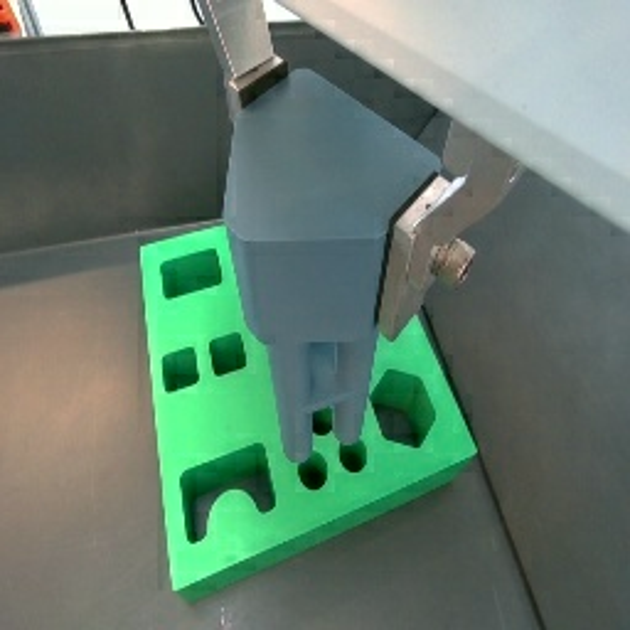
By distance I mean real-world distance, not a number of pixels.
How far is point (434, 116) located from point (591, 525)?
13.46 inches

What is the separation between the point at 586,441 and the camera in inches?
11.31

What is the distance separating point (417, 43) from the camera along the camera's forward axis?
0.235 feet

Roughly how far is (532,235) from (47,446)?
0.447 meters

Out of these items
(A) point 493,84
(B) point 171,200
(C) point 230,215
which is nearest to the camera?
(A) point 493,84

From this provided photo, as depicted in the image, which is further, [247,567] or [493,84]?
[247,567]

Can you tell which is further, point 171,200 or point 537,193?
point 171,200

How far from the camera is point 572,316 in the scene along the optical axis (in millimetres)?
310

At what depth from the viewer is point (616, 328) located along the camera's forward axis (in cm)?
28.8

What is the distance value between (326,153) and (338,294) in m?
0.034

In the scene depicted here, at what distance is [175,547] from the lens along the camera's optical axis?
0.251 metres

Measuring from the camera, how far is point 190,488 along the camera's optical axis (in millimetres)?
293

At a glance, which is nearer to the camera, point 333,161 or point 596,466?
point 333,161

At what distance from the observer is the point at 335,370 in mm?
190

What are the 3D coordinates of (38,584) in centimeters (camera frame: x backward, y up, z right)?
(-27.9, -14.8, -19.8)

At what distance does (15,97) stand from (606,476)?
1.773 ft

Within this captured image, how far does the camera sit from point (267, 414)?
297 millimetres

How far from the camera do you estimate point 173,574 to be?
0.801ft

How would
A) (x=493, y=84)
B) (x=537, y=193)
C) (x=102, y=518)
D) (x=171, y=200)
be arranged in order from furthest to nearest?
(x=171, y=200)
(x=537, y=193)
(x=102, y=518)
(x=493, y=84)

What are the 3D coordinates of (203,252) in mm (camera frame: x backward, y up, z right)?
(-369, 45, -101)

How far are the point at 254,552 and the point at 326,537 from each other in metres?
0.068

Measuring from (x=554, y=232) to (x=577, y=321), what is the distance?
63 mm

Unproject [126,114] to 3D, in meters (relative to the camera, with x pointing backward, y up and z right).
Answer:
(-0.376, 0.149, -0.179)
